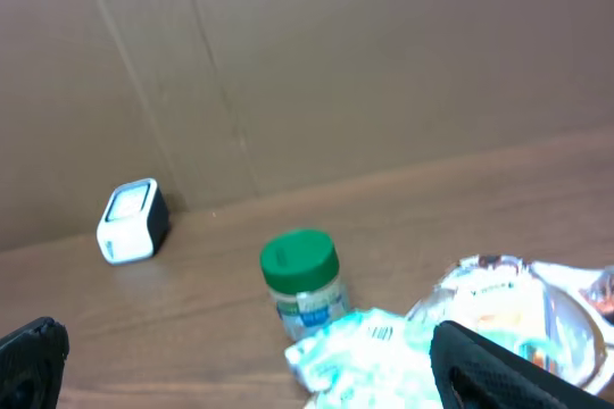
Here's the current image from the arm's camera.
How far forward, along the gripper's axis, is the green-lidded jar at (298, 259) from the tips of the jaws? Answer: It's 18.1 centimeters.
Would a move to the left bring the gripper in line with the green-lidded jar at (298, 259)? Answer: No
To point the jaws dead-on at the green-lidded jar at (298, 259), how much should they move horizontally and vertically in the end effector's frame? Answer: It's 3.3 centimeters right and 9.5 centimeters down in the gripper's frame.
